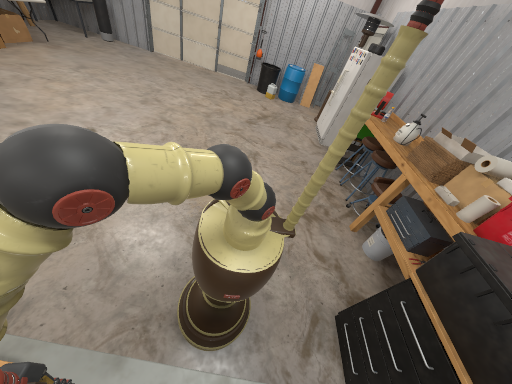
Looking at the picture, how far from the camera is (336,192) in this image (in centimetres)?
308.9

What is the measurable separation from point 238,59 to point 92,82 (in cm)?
391.1

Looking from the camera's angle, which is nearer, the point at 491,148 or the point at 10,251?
the point at 10,251

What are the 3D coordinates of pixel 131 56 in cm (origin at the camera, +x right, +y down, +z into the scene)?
(-342.2, -372.4, 516.8)

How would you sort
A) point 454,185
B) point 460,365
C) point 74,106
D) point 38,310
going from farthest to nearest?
point 74,106
point 454,185
point 38,310
point 460,365

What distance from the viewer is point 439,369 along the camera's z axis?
0.876 metres

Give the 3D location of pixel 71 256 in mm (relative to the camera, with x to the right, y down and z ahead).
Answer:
(-1483, 519, 1512)

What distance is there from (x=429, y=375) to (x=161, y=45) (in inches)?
321.08

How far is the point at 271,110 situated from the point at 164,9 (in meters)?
4.128

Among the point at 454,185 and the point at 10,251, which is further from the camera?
the point at 454,185

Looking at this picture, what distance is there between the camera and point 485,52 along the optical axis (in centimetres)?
207.8

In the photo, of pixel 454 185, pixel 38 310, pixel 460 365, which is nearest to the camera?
pixel 460 365

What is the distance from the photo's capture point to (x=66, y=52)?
425.9cm

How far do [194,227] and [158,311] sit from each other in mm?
776

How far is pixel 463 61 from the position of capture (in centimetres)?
229.5

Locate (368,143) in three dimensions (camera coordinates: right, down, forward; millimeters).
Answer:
(1727, -745, 2887)

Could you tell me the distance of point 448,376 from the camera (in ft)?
2.752

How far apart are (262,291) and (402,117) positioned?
3345mm

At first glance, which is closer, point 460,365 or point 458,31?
point 460,365

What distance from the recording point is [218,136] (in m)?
3.381

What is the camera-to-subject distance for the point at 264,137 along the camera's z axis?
149.86 inches

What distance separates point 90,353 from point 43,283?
1.280 meters

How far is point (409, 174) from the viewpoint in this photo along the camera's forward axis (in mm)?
1872
